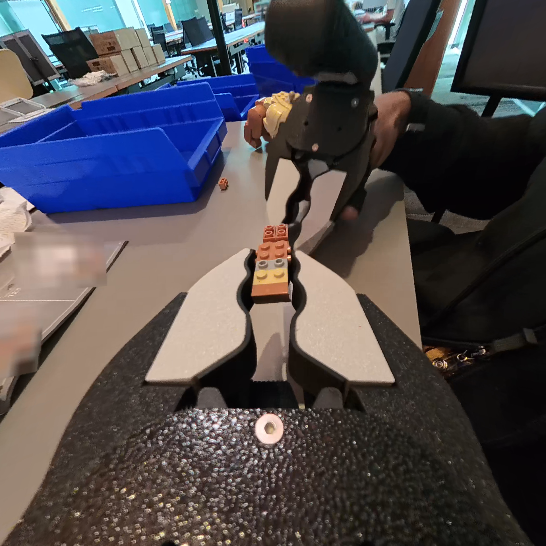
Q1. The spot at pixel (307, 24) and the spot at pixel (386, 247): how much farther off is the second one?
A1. The depth gap between the spot at pixel (307, 24) and the farther spot at pixel (386, 247) is 11.9 cm.

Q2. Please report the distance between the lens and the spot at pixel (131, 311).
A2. The spot at pixel (131, 311) appears at a camera distance of 22.3 cm.

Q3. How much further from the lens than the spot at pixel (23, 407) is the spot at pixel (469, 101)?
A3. The camera's distance to the spot at pixel (469, 101) is greater than its distance to the spot at pixel (23, 407) by 221.0 cm.

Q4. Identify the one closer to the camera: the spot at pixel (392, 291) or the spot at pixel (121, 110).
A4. Between the spot at pixel (392, 291) and the spot at pixel (121, 110), the one more in the foreground is the spot at pixel (392, 291).

